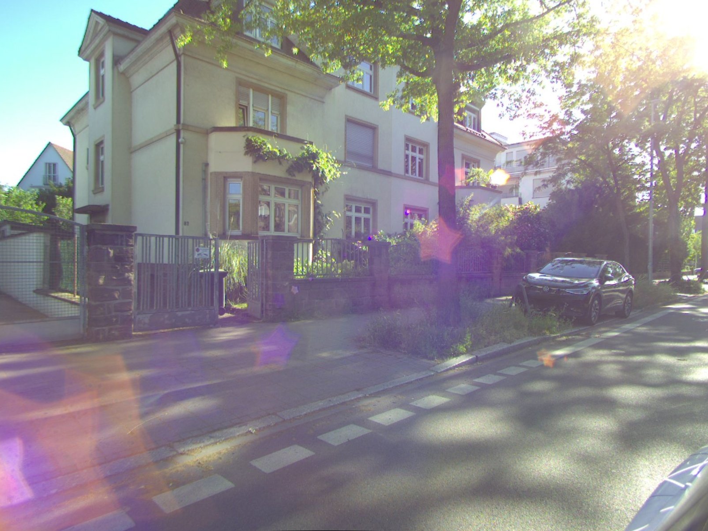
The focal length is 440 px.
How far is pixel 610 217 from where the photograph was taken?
27482mm

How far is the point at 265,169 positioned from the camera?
44.4ft

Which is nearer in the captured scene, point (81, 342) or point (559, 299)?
point (81, 342)

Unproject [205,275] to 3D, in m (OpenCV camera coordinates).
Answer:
(-3.52, 0.21, 10.18)

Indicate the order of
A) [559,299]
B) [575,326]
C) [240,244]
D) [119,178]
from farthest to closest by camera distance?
[119,178] > [240,244] > [559,299] > [575,326]

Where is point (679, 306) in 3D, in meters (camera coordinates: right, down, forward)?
(10.98, 1.33, 15.66)

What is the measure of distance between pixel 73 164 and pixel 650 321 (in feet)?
80.3

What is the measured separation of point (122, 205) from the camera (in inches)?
614

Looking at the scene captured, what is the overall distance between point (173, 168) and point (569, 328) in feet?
38.1

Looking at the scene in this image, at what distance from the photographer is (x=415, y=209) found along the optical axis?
2171 cm

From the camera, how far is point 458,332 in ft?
25.5

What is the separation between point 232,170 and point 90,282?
7092 millimetres

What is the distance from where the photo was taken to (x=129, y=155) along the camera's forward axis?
51.6 ft

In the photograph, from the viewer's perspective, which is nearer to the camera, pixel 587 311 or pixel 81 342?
pixel 81 342

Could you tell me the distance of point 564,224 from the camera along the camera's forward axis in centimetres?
2769

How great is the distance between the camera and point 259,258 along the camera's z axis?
9484 millimetres

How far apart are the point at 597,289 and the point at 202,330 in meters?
9.32

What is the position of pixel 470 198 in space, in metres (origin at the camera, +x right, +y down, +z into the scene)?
(6.02, -3.37, 23.30)

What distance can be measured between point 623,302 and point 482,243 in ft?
18.8

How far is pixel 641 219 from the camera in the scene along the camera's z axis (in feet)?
92.6

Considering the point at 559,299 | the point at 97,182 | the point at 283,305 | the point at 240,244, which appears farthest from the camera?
the point at 97,182

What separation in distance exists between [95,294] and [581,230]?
27.2m

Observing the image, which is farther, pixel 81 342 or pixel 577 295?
pixel 577 295
